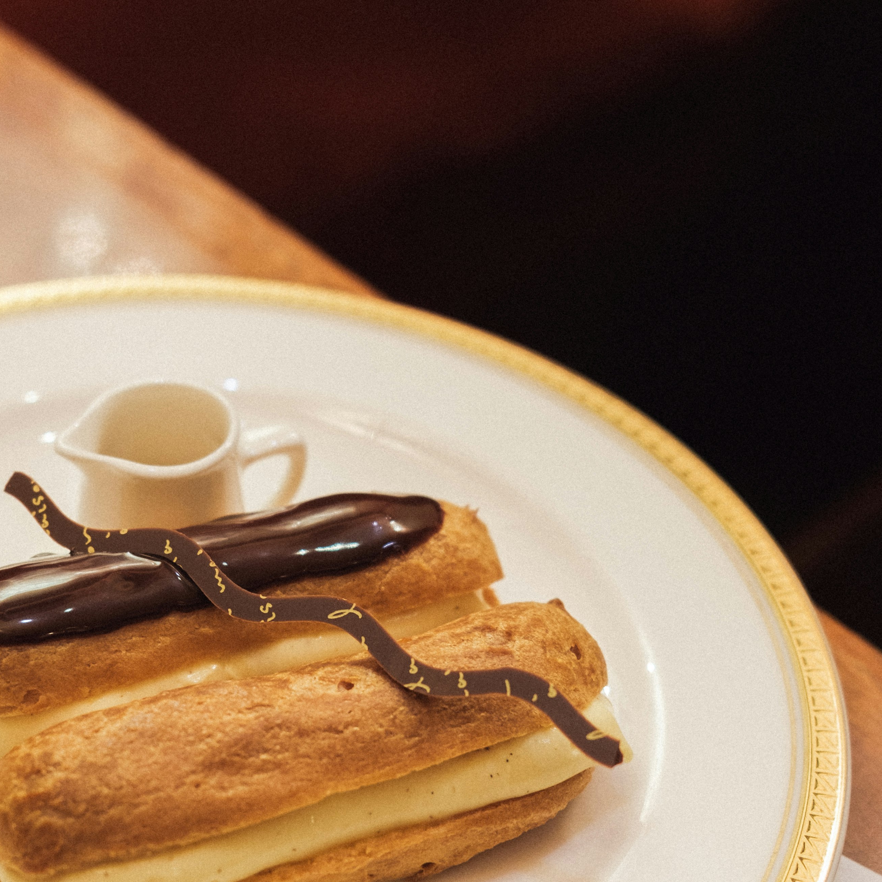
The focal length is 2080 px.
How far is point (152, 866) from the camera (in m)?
0.353
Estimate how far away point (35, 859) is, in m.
0.347
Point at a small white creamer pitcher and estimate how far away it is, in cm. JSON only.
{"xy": [170, 456], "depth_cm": 42.7}
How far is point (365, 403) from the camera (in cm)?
47.1
